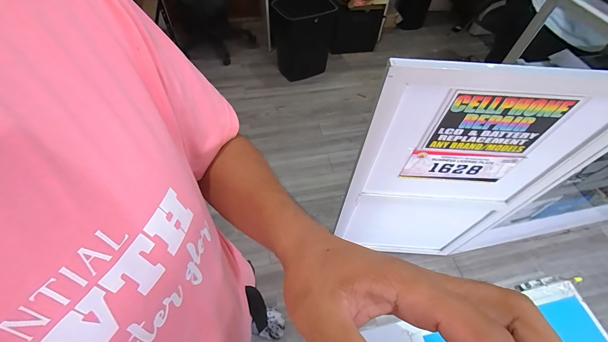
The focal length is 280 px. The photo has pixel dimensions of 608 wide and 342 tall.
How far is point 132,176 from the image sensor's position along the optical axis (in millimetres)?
181

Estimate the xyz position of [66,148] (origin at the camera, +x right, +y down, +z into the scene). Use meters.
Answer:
(-0.131, -0.012, 0.151)

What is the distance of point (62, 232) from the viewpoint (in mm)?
142

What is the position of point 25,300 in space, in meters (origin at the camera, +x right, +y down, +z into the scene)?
(-0.133, 0.061, 0.131)

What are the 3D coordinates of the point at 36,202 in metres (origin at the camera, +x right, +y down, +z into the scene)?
(-0.131, 0.015, 0.135)

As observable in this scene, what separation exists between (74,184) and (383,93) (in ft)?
1.861

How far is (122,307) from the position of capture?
0.169 metres

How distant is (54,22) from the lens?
0.163m

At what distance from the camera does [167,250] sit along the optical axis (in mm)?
194

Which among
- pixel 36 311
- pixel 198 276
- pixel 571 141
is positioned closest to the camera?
pixel 36 311

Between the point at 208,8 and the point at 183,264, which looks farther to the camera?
the point at 208,8

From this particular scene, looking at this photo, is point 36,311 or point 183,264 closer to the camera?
point 36,311

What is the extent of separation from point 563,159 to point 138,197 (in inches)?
38.97

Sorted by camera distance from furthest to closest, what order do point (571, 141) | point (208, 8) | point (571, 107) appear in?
1. point (208, 8)
2. point (571, 141)
3. point (571, 107)

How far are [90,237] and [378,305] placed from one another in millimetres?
162

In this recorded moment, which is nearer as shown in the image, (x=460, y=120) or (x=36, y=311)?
(x=36, y=311)

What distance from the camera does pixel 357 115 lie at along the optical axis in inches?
75.16

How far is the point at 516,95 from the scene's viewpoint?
58.1 centimetres

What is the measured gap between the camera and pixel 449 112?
0.634 meters

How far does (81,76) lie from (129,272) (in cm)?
12.4

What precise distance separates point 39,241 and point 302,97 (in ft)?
6.472

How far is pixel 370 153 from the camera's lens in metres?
0.734

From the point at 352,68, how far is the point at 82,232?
7.413ft
